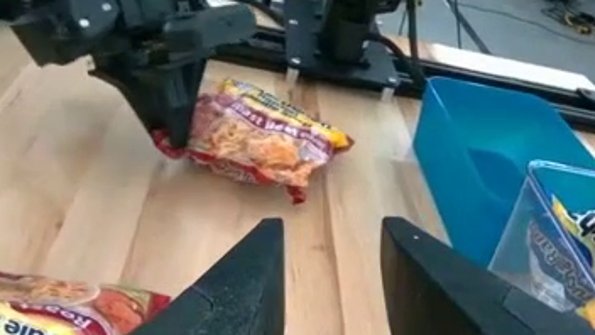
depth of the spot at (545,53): 335.9 cm
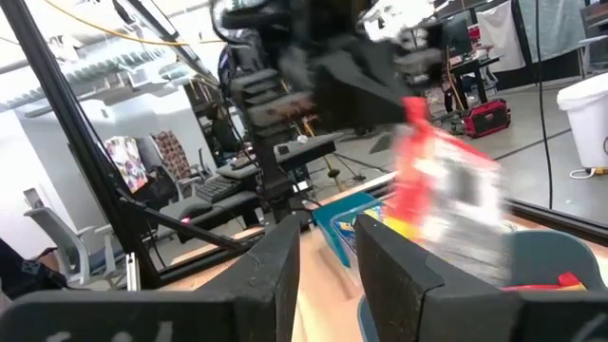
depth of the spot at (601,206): 175.1 cm
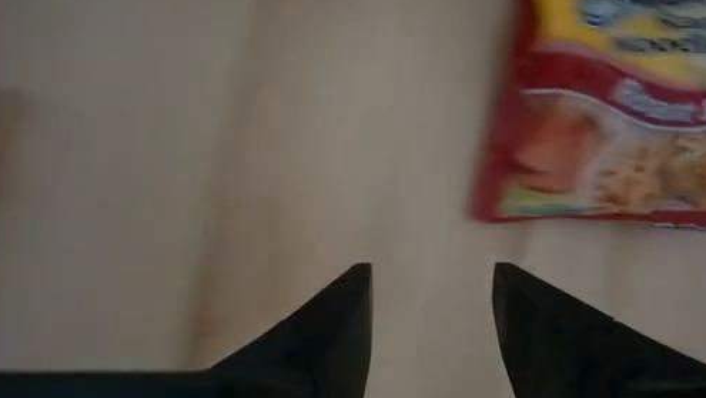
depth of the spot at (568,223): 21.2 cm
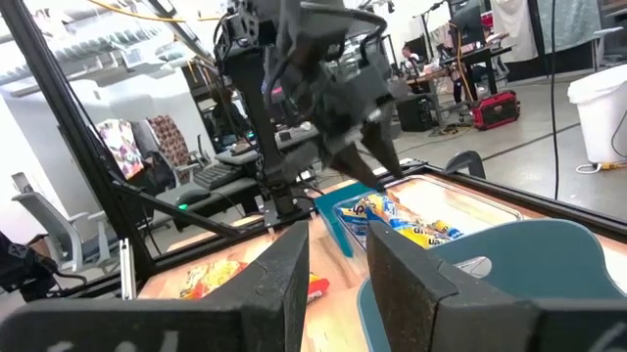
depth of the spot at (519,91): 509.9 cm
